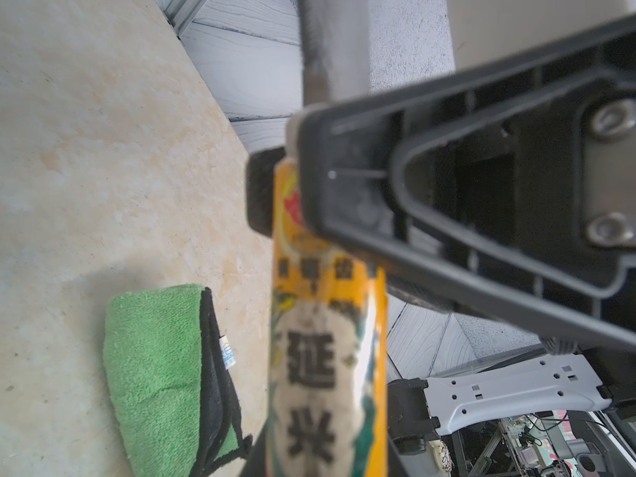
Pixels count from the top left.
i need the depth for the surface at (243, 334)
13.5 in from the camera.
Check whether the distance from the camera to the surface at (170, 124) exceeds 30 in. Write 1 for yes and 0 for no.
0
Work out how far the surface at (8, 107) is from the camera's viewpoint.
9.1 in or so.
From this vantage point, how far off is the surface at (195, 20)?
About 21.5 in.
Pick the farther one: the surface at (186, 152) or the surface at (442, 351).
The surface at (442, 351), it's more distant.
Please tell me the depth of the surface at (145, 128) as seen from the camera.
About 13.9 in.
